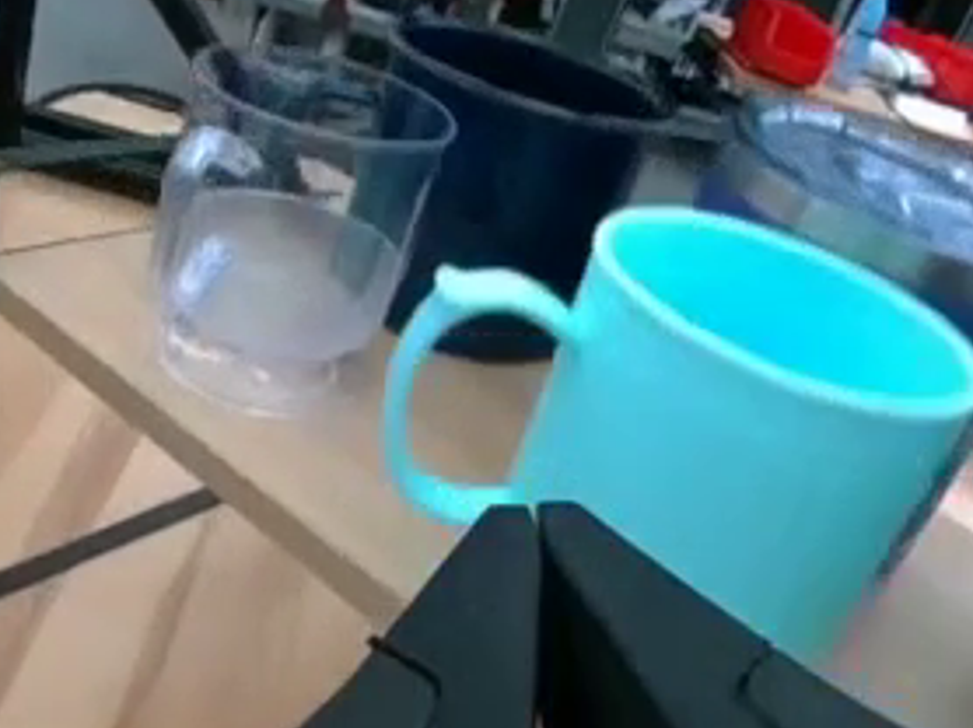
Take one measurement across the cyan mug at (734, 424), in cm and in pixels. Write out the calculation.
Actual size ≈ 11.1 cm
Edge pixels: (422, 304), (931, 500)
Apparent size = sqrt((931 - 422)^2 + (500 - 304)^2) = 545 px
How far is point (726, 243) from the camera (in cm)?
27.6
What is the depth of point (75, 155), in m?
0.351
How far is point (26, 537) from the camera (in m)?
0.461
